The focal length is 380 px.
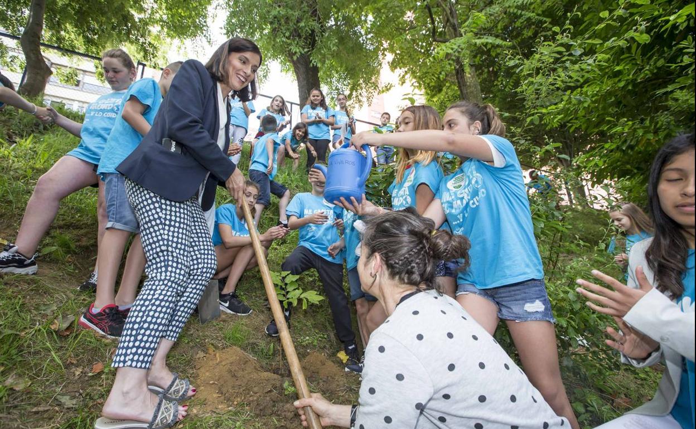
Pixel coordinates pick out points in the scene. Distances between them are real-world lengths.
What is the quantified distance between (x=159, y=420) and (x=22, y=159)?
164 inches

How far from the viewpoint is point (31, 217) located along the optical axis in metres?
2.55

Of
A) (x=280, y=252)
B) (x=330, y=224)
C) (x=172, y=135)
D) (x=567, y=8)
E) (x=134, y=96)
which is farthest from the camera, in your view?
(x=567, y=8)

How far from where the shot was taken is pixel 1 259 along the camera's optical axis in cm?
250

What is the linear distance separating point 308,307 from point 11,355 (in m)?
2.16

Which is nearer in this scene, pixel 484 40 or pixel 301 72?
pixel 484 40

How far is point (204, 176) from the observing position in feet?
6.72

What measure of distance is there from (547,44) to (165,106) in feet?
12.8

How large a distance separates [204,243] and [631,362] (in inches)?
81.1

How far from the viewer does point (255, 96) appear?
2592 mm

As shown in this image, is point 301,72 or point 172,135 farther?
point 301,72

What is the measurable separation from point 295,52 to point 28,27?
4831 millimetres

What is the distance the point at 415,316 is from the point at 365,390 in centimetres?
29

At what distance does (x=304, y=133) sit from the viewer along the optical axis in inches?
291

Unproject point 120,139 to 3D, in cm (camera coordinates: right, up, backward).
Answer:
(-147, 49, -246)

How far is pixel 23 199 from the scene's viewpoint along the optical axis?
358 cm

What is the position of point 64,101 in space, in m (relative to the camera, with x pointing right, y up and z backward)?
(-6.08, 2.43, -8.23)

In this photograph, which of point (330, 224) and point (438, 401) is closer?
point (438, 401)

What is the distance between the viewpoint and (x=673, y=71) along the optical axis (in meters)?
3.43

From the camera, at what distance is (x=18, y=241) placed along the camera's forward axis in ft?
8.39

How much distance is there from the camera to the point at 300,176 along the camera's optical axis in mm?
7105

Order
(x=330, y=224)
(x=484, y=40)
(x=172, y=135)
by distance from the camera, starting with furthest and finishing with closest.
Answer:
1. (x=484, y=40)
2. (x=330, y=224)
3. (x=172, y=135)

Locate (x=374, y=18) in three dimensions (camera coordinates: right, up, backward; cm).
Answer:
(63, 470, -916)
